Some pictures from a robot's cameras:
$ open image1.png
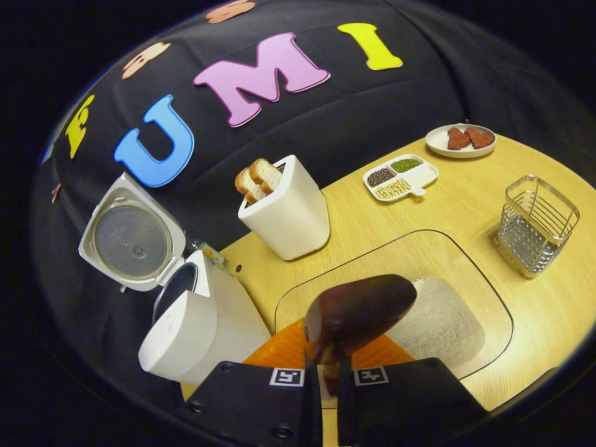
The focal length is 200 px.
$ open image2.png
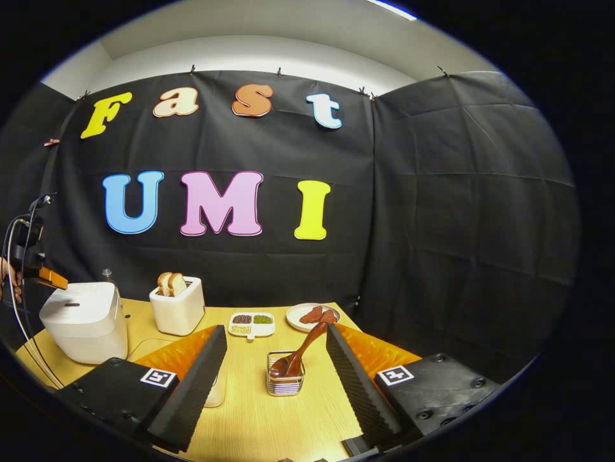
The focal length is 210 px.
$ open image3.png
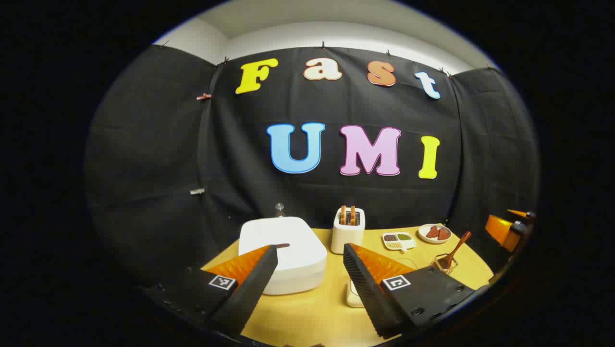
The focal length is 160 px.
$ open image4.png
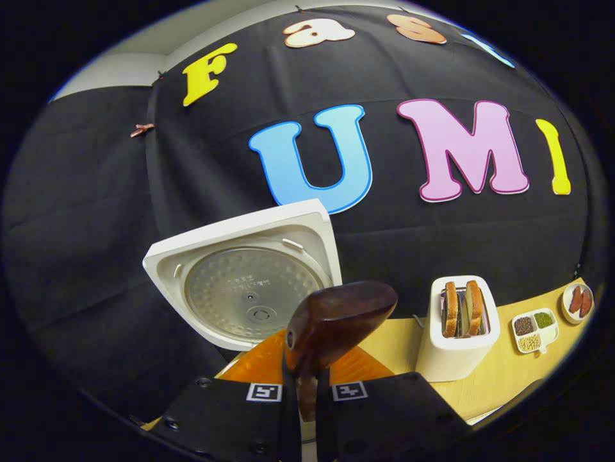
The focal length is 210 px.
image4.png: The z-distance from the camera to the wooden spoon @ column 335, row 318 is 2.3 in.
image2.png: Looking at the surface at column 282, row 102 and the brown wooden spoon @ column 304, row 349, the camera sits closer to the brown wooden spoon @ column 304, row 349.
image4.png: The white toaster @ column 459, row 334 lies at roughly 8.7 in from the camera.
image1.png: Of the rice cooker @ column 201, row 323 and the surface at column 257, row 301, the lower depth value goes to the rice cooker @ column 201, row 323.
